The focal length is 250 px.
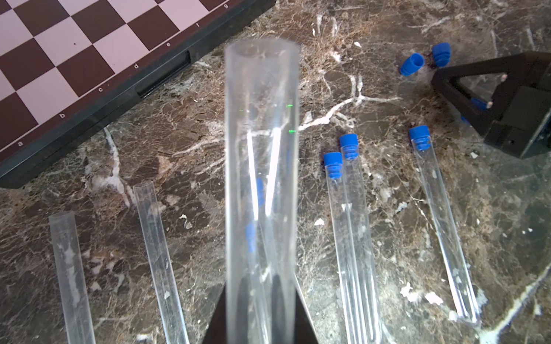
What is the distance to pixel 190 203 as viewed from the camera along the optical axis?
7.99 inches

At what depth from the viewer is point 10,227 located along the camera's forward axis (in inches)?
6.81

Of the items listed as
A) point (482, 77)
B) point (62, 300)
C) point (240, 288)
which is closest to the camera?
point (240, 288)

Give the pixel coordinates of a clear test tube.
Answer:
(262, 123)

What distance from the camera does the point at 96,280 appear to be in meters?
0.18

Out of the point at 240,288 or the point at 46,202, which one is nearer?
the point at 240,288

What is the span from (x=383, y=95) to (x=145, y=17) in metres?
0.24

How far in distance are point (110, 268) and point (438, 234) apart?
275mm

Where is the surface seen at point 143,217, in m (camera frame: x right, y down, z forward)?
(-0.105, 0.033, 0.190)

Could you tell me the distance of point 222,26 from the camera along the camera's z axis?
214 millimetres

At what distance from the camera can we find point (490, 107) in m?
0.20

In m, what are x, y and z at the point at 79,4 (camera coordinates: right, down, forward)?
(-0.166, -0.132, 0.183)

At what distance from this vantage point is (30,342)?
0.543 feet

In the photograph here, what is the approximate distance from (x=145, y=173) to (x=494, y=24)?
1.401ft

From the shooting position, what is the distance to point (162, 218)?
0.20 m

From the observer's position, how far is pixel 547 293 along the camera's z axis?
0.26m

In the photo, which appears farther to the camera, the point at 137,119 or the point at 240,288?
the point at 137,119

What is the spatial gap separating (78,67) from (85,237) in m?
0.12
